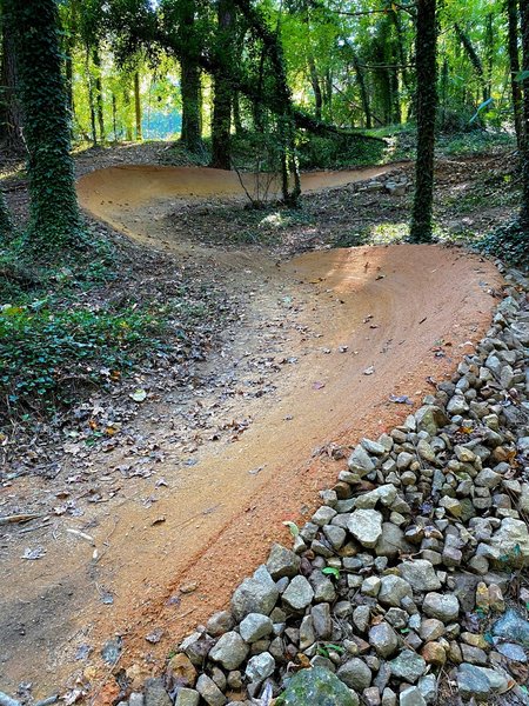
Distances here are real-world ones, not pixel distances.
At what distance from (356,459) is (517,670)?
1529 millimetres

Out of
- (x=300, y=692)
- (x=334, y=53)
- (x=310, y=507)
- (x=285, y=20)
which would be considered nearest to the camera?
(x=300, y=692)

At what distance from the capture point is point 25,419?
4.85 m

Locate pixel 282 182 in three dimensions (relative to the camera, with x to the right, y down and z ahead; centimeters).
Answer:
(63, -585, 1584)

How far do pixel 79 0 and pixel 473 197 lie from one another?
14.6m

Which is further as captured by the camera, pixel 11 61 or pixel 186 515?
pixel 11 61

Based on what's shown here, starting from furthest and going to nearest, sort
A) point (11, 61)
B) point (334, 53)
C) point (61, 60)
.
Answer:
point (334, 53) > point (11, 61) > point (61, 60)

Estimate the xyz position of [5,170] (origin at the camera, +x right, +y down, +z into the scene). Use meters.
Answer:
(-8.99, -6.34, 15.97)

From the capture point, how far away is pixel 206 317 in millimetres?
7793

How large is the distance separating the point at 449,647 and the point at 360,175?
2016 cm

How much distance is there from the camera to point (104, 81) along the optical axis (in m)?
27.8

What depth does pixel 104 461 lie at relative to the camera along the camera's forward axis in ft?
15.0

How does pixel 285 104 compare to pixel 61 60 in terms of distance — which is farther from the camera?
pixel 285 104

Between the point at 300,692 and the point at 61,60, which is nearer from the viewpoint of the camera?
the point at 300,692

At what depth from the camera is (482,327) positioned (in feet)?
17.2

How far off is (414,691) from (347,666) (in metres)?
0.35

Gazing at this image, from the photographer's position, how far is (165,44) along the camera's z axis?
49.9 feet

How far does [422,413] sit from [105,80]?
30.8 meters

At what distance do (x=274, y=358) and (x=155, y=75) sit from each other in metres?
15.1

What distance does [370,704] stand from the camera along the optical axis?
2342 millimetres

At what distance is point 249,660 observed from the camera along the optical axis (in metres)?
2.50

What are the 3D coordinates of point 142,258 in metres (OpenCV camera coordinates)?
(-2.70, -2.10, 10.22)

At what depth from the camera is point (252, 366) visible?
6344mm
